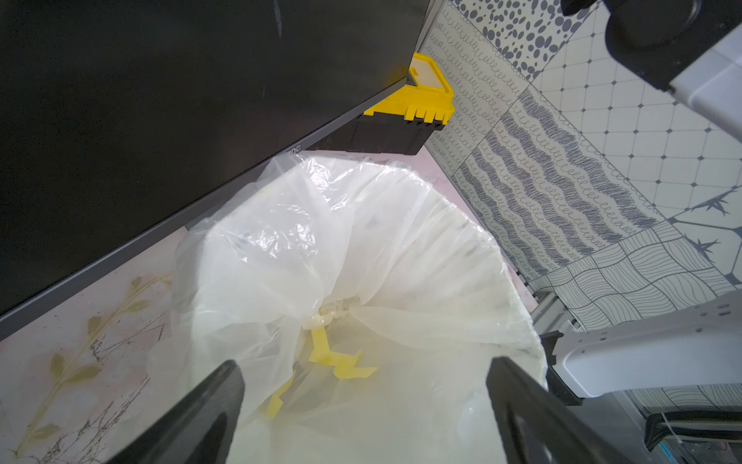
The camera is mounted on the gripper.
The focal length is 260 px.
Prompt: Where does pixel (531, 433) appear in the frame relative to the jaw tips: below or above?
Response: Below

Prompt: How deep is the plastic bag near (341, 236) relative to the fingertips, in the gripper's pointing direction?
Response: 12.6 cm

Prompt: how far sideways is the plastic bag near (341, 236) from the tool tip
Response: Left 2.1 cm

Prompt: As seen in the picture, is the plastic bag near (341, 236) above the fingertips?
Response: Yes

